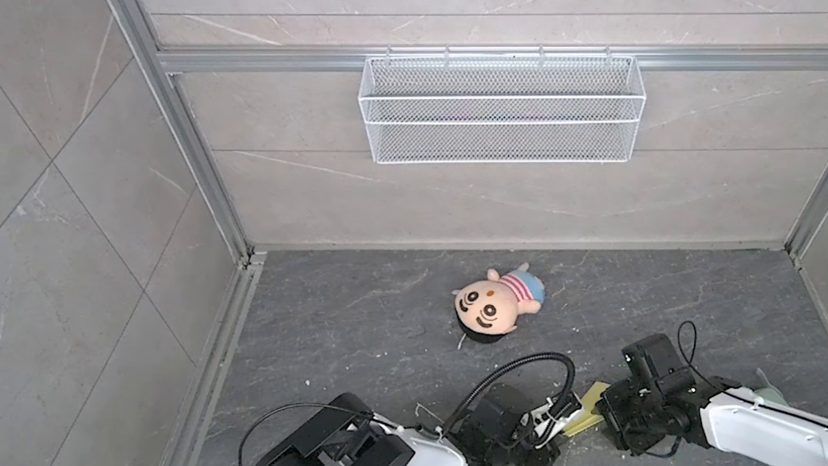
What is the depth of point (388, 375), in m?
1.031
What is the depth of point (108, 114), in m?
0.861
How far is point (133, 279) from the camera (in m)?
0.913
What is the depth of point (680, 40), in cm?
93.9
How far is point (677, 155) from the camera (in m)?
1.105
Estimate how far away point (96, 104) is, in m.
0.822
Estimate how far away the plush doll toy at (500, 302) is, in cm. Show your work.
Physical span ≈ 18.3 cm
Opposite edges: (458, 324), (542, 279)
Span in the image = √((542 − 458)² + (324 − 279)²) = 95 px
Focal length ≈ 580 px
Depth = focal length × physical span / span in the image = 580 × 18.3 / 95 = 111.7 cm
